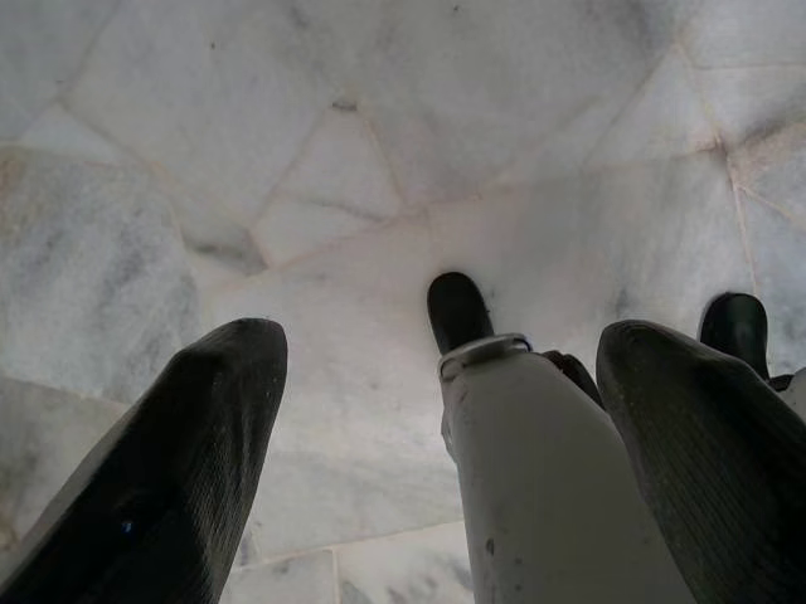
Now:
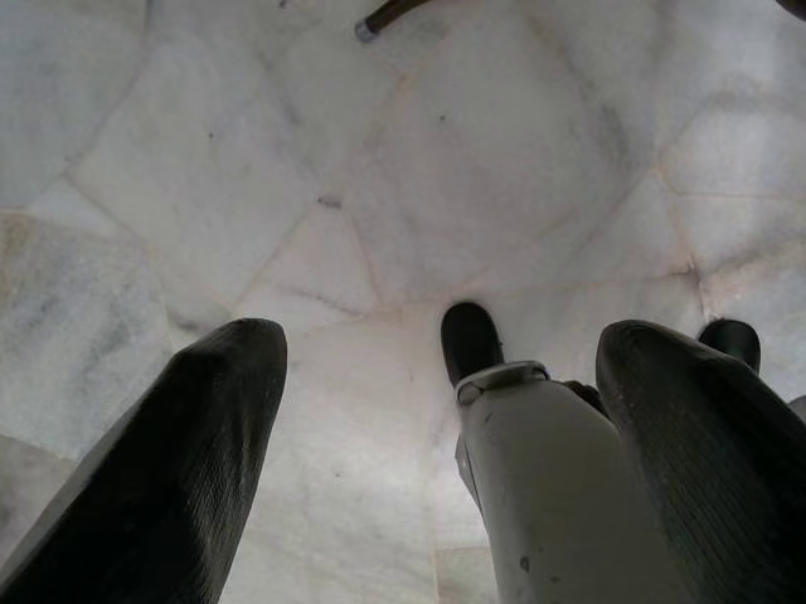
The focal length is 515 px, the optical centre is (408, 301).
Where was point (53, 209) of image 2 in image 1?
[49, 138]
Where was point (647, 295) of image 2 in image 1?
[676, 175]
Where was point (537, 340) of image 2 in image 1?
[567, 230]
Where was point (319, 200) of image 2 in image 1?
[333, 105]
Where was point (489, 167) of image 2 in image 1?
[507, 56]
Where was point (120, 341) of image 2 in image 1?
[135, 271]
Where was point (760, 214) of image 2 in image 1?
[785, 82]
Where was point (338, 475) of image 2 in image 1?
[374, 386]
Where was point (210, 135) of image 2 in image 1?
[212, 45]
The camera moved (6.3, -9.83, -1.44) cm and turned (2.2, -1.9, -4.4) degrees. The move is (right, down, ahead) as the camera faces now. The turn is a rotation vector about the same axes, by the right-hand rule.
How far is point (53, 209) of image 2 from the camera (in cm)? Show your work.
Same point in image 1: (49, 138)
Lens distortion: small
With the camera's turn undone = (49, 138) rotated by (-2.2, 1.9, 4.4) degrees = (90, 137)
Shift in y = 137 - 209 = -72 px
Pixels from centre = 137 - 301 = -164 px
Depth = (focal length * move down - pixels from centre * move ahead) / shift = (515 * (-9.83) - (-164) * (-1.44)) / (-72) = (-5062.45 - 236.16) / (-72) = -5298.61 / (-72) = 73.6 cm
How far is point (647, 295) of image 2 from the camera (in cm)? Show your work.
Same point in image 1: (676, 175)
Lens distortion: small
With the camera's turn undone = (676, 175) rotated by (-2.2, 1.9, 4.4) degrees = (704, 215)
Shift in y = 215 - 295 = -80 px
Pixels from centre = 215 - 301 = -86 px
Depth = (focal length * move down - pixels from centre * move ahead) / shift = (515 * (-9.83) - (-86) * (-1.44)) / (-80) = (-5062.45 - 123.84) / (-80) = -5186.29 / (-80) = 64.8 cm
